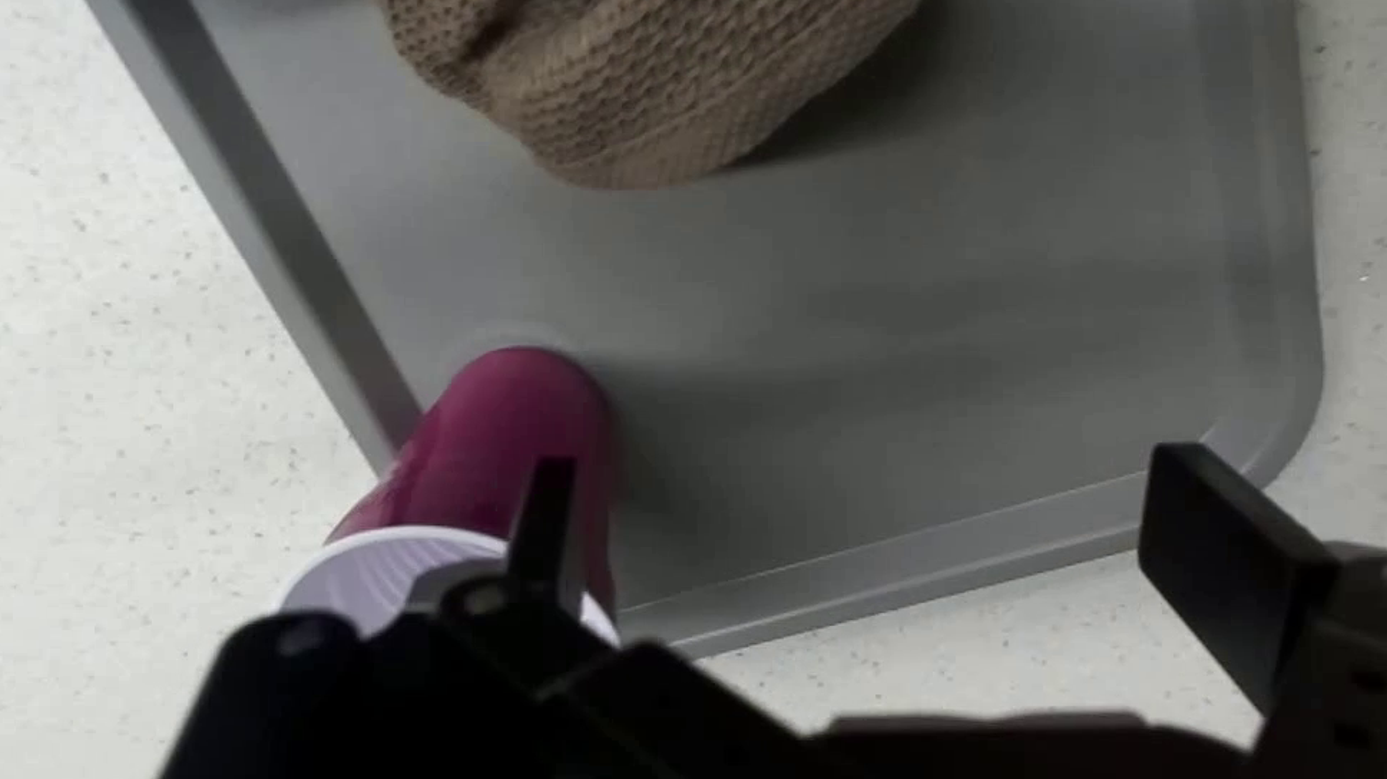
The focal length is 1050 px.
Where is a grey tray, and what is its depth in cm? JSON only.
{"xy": [973, 328], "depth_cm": 34.4}
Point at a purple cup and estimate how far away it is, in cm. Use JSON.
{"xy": [500, 443], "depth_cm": 29.0}
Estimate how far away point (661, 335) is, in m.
0.350
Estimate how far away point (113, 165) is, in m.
0.330
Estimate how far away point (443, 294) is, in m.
0.345
